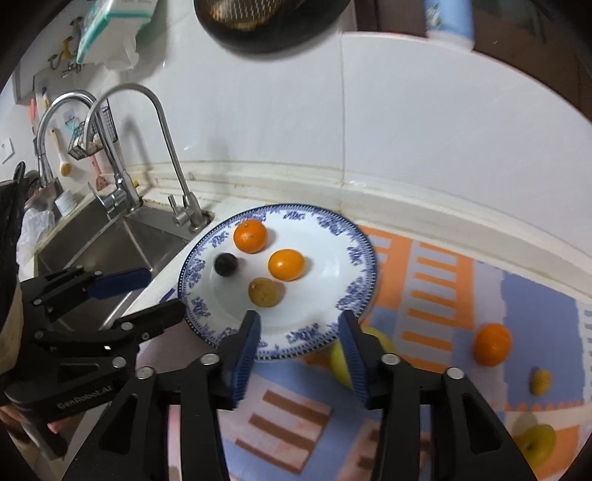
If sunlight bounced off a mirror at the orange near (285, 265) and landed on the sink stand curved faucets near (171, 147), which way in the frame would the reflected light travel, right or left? left
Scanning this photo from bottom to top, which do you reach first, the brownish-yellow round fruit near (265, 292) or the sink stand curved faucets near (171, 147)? the brownish-yellow round fruit
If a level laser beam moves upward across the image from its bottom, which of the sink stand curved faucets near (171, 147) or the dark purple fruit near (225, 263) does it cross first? the dark purple fruit
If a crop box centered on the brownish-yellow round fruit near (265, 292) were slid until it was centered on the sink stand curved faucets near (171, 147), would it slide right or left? left
